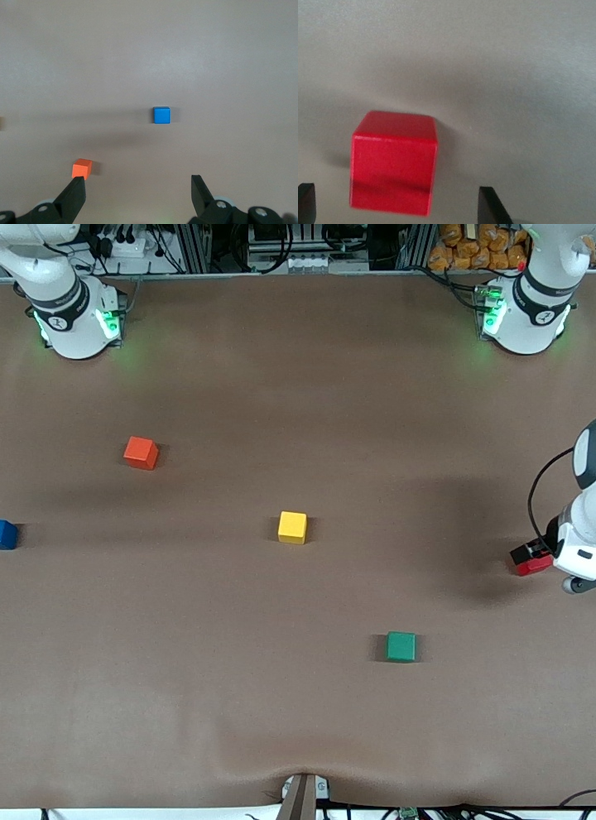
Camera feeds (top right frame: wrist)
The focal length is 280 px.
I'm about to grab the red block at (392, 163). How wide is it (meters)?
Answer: 0.050 m.
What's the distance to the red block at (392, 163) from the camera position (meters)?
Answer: 0.160 m.
